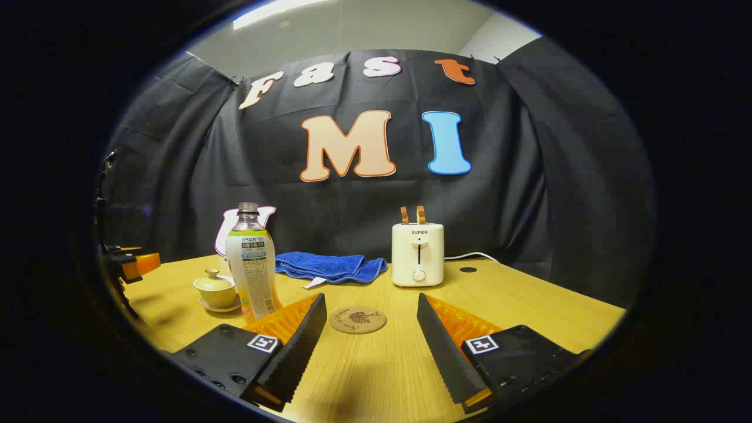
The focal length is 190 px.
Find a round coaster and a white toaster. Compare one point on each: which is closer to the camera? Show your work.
Round coaster: at (359, 319), depth: about 29.0 cm
White toaster: at (416, 238), depth: about 45.5 cm
Compare the depths: 29.0 < 45.5
Closer to the camera: round coaster
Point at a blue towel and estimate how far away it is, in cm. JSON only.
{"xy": [304, 265], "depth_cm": 56.8}
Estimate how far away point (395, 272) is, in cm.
47.2
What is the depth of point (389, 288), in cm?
46.3
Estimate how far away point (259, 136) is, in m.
0.784
